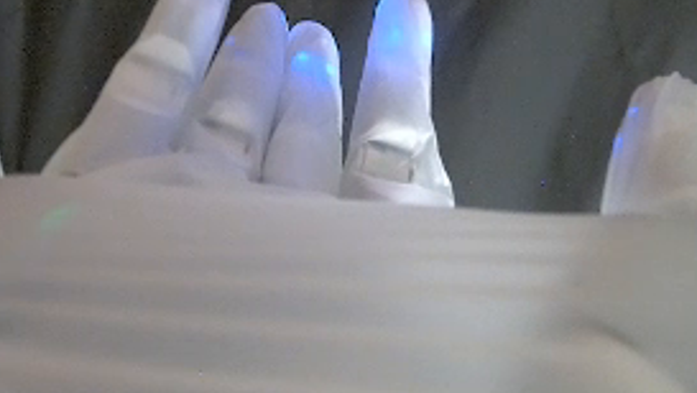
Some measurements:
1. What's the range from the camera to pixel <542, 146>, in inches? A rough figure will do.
The depth is 23 inches.
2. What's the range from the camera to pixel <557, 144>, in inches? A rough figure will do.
The depth is 23 inches.
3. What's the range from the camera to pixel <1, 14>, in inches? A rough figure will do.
The depth is 22 inches.
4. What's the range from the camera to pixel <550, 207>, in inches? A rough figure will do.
The depth is 24 inches.
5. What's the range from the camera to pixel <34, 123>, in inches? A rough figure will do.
The depth is 23 inches.
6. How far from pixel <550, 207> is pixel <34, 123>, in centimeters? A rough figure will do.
About 55 centimeters.
